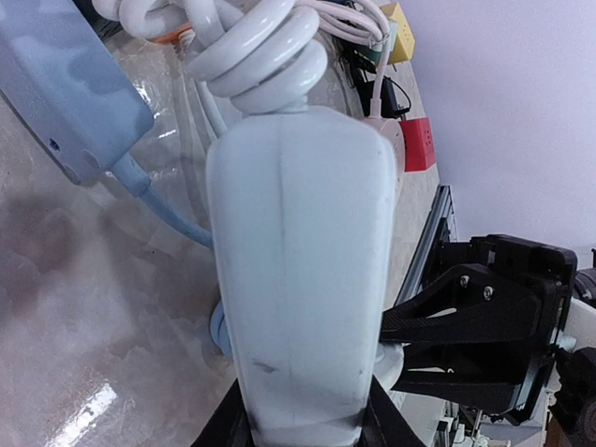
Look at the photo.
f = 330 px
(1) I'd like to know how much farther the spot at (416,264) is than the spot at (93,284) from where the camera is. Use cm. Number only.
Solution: 37.7
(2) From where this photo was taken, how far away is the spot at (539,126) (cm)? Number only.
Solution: 53.1
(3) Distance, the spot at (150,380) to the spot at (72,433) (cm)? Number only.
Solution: 5.2
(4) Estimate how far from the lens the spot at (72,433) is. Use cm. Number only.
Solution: 10.8
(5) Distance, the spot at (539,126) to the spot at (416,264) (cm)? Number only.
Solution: 40.1
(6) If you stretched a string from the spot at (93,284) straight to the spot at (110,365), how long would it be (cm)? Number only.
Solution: 4.1
